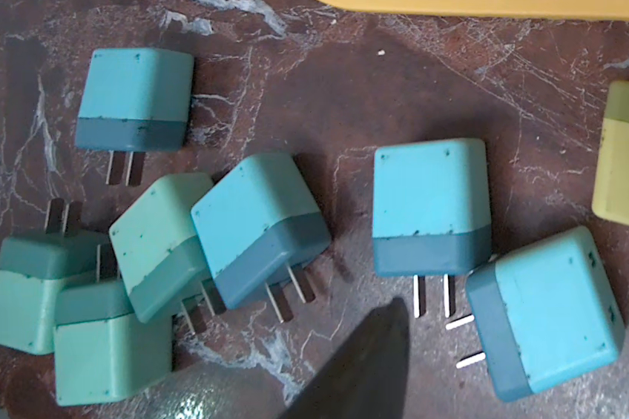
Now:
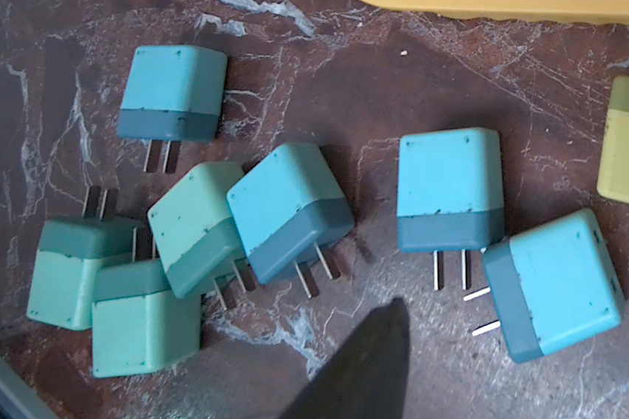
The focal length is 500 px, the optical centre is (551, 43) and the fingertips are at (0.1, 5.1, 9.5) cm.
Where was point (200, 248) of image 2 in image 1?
[164, 270]
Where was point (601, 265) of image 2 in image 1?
[597, 293]
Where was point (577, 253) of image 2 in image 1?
[570, 279]
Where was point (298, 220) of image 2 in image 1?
[266, 240]
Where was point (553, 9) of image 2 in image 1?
[537, 9]
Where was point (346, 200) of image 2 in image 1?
[322, 214]
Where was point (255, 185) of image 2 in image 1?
[220, 202]
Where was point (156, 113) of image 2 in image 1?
[115, 123]
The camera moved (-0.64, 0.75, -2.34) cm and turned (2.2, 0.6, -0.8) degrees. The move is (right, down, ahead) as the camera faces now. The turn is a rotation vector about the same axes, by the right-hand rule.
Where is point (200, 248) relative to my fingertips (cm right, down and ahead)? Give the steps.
Match in image 1: (164, 270)
Lens distortion: small
Corrected for the turn = (164, 270) rotated by (-2.2, -0.6, 0.8) degrees = (145, 290)
Parallax in x = 145 − 200 = -55 px
Pixels from centre = 145 − 551 = -406 px
Depth = (focal length × move right − pixels from centre × move ahead) / parallax = (500 × (-0.64) − (-406) × (-2.34)) / (-55) = (-320 − 950.04) / (-55) = -1270.04 / (-55) = 23.1 cm
Right of the camera ≈ -16.2 cm
Down from the camera ≈ 8.9 cm
From the fingertips = (right, down, depth) − fingertips = (-16.2, 8.9, 23.1) − (0.1, 5.1, 9.5) = (-16.3, 3.8, 13.6) cm
Is that point where the fingertips would close? no
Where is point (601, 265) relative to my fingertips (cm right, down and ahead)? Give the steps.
Match in image 1: (597, 293)
Lens distortion: small
Corrected for the turn = (597, 293) rotated by (-2.2, -0.6, 0.8) degrees = (589, 318)
Parallax in y = 318 − 265 = 53 px
Pixels from centre = 318 − 43 = 275 px
Depth = (focal length × move down − pixels from centre × move ahead) / parallax = (500 × 0.75 − 275 × (-2.34)) / 53 = (375 − (-643.5)) / 53 = 1018.5 / 53 = 19.2 cm
Right of the camera ≈ 1.9 cm
Down from the camera ≈ 8.0 cm
From the fingertips = (right, down, depth) − fingertips = (1.9, 8.0, 19.2) − (0.1, 5.1, 9.5) = (1.8, 2.9, 9.7) cm
Is that point where the fingertips would close? no
